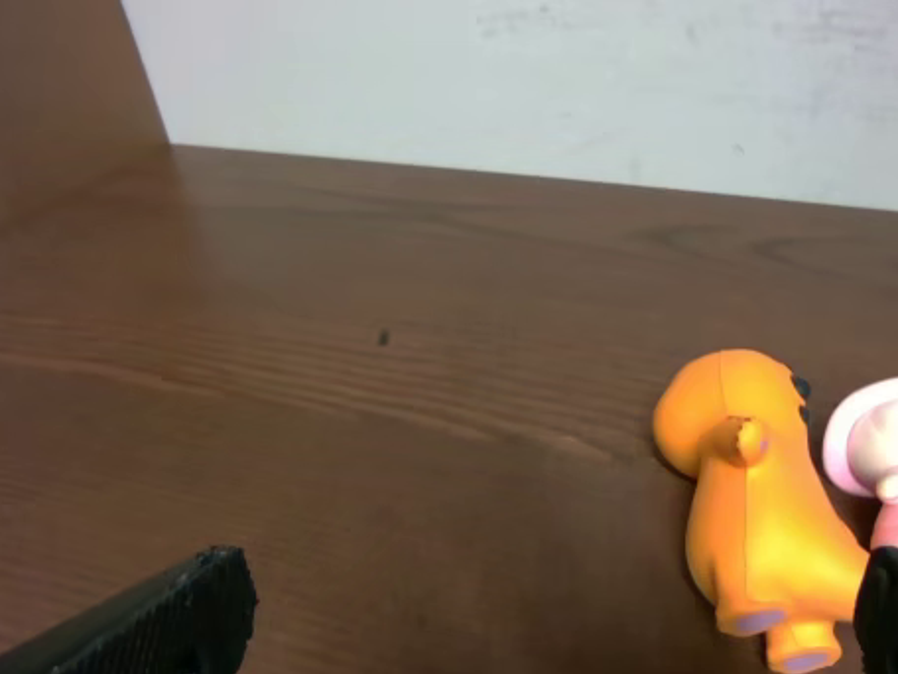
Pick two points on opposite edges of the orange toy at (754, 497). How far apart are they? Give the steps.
Real size ≈ 13.3 cm
Opposite edges: (704, 356), (816, 668)
Size in pixels = sqrt((816 - 704)^2 + (668 - 356)^2) = 331 px
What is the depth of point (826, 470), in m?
0.306
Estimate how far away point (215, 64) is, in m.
0.619
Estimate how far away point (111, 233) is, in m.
0.516
